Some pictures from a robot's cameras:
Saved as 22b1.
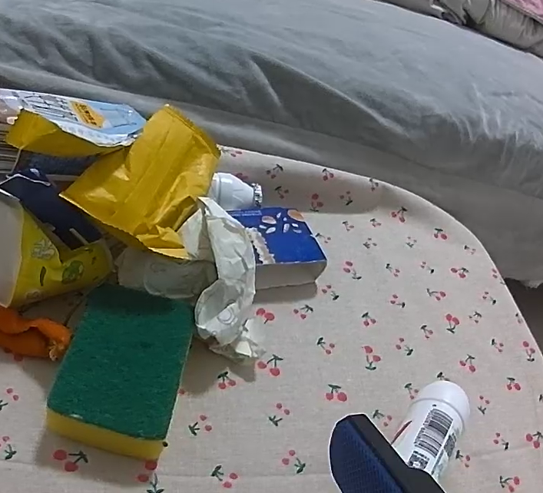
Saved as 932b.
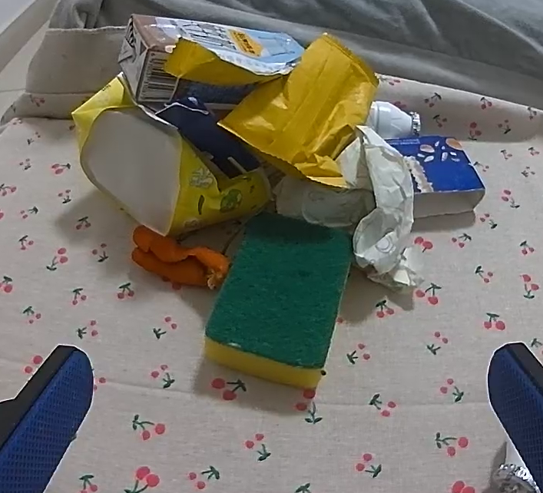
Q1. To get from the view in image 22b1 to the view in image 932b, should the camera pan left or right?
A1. left

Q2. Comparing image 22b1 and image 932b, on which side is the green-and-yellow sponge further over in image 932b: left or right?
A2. right

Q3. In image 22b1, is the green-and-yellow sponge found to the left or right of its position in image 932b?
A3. left

